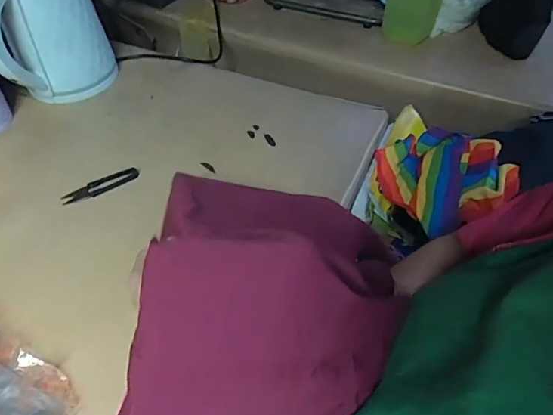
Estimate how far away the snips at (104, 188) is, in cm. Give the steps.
Edges: (61, 201), (139, 172)
True size ≈ 11.1 cm
Apparent size = √((139 - 61)² + (201 - 172)²) = 83 px
Focal length ≈ 430 px
Depth = focal length × true size / apparent size = 430 × 11.1 / 83 = 57.5 cm
